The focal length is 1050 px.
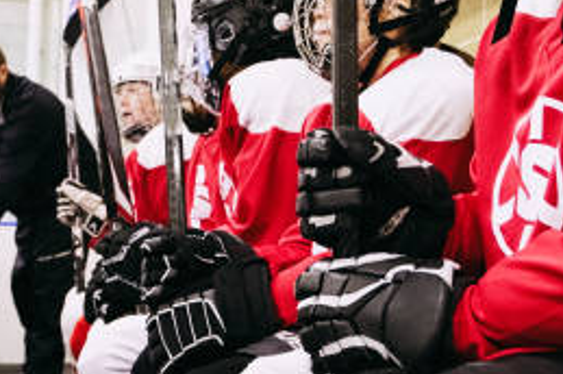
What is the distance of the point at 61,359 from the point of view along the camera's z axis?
181 inches

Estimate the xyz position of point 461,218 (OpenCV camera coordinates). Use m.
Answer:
(0.25, 0.04, 1.43)

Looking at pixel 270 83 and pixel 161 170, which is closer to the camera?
pixel 270 83

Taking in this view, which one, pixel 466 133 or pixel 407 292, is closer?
pixel 407 292

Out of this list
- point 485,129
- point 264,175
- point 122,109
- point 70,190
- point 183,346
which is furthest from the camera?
point 122,109

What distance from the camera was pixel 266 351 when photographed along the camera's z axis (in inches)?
64.7

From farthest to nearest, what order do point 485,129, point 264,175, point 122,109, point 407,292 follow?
point 122,109, point 264,175, point 485,129, point 407,292

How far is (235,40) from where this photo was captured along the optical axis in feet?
7.56

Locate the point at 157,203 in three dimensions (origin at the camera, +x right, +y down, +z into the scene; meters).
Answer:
(-0.38, 0.05, 3.27)

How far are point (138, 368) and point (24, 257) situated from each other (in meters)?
2.90

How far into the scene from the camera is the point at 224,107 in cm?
219

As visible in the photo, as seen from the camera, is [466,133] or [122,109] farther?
[122,109]

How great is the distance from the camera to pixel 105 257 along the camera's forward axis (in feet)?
6.97

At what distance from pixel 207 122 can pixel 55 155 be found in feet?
7.03

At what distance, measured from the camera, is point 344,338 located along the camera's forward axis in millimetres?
1103

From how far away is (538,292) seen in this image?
3.17ft

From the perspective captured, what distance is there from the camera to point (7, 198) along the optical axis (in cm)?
451

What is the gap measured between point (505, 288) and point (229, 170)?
129cm

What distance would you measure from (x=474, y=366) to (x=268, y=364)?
0.49m

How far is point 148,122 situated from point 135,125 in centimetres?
6

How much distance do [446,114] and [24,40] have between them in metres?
10.9

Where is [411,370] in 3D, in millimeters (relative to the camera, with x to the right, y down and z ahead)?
(136, 191, 1095)

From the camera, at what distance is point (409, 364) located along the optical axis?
1.08m
